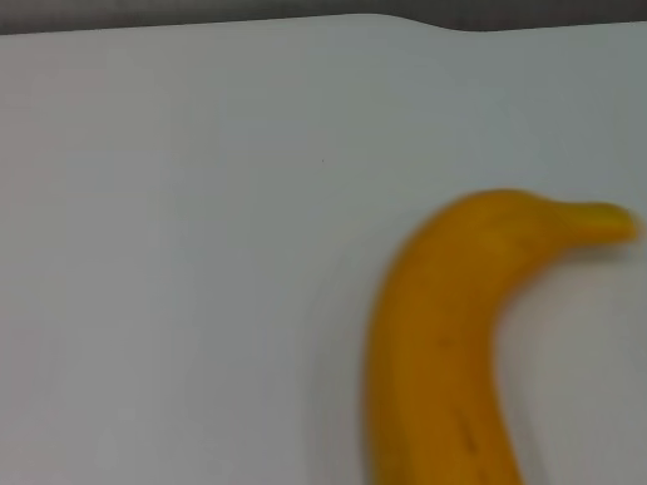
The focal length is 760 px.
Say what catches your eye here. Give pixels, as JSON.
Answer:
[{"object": "banana", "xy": [447, 352]}]

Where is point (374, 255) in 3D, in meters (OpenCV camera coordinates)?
(0.019, 0.005, 0.282)

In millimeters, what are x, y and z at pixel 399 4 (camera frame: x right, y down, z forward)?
(39, -124, 398)

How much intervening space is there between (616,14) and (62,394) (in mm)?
348

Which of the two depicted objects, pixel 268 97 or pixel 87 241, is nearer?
pixel 87 241

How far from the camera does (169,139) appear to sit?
320 mm

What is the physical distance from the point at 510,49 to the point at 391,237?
0.130 metres

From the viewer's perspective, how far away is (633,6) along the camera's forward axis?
42.1 cm

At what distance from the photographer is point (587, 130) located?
0.328m

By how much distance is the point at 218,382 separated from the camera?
0.246 meters

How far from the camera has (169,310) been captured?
0.867 feet

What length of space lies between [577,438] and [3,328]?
189mm

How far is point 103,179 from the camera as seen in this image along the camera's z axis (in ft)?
0.998

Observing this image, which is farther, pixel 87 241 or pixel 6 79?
pixel 6 79

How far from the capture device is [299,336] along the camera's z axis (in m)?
0.259

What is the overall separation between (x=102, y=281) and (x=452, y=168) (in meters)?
0.144

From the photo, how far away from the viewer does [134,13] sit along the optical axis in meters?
0.379

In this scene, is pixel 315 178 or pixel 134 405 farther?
pixel 315 178
